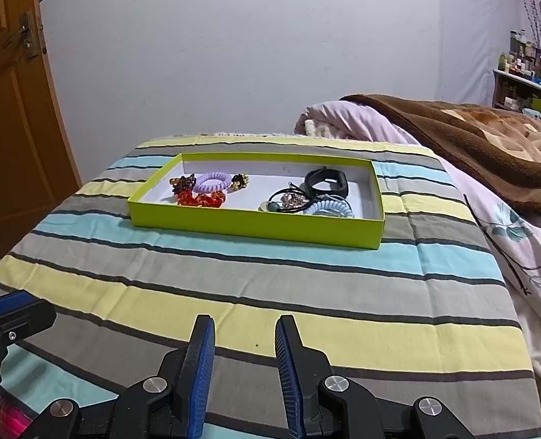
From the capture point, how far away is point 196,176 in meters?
0.454

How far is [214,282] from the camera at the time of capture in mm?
266

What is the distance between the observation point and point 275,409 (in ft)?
0.542

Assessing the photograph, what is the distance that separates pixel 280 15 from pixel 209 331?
150.6 cm

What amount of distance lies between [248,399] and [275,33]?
148.0 cm

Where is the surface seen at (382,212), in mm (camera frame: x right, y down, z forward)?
(111, -8, 294)

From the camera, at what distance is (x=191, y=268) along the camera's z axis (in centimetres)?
28.2

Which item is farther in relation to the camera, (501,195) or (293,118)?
(293,118)

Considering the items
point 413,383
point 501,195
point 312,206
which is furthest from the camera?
point 501,195

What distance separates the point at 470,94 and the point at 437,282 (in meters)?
2.190

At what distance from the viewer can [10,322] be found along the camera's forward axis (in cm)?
11.8

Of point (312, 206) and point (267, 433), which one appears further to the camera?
point (312, 206)

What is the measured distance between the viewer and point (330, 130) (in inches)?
31.46

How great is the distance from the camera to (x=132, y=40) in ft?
3.617

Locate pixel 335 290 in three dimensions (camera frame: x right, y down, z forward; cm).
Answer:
(5.6, 5.8, 25.3)

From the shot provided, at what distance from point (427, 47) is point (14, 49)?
80.17 inches

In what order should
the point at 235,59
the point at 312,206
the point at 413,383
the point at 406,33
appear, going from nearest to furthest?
the point at 413,383 < the point at 312,206 < the point at 235,59 < the point at 406,33

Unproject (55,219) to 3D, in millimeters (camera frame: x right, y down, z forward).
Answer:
(-307, -6, 371)

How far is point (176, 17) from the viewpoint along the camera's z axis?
1.111 meters

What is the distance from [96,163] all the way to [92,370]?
1421mm

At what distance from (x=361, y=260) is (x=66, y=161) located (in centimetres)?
111.7

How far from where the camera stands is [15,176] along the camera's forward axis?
0.937 metres
